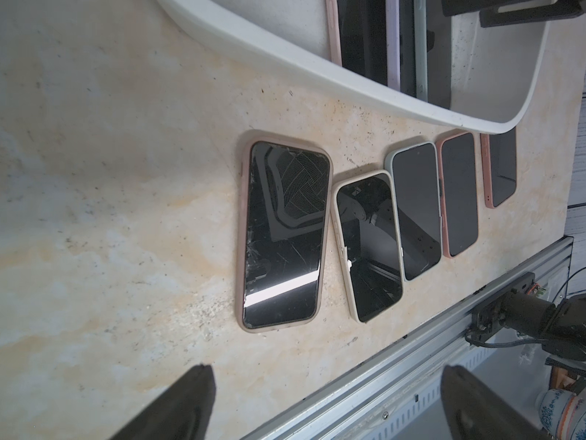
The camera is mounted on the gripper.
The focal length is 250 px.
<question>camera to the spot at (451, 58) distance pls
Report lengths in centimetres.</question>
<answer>about 26.6 cm</answer>
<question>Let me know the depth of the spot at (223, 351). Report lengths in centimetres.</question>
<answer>about 21.4 cm</answer>
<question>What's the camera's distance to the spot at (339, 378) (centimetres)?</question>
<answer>about 26.8 cm</answer>
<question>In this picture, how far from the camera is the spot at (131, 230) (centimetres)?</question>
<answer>about 17.8 cm</answer>
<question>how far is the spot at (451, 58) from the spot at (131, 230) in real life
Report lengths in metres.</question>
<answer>about 0.347 m</answer>
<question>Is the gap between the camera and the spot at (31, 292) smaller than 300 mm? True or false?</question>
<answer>true</answer>
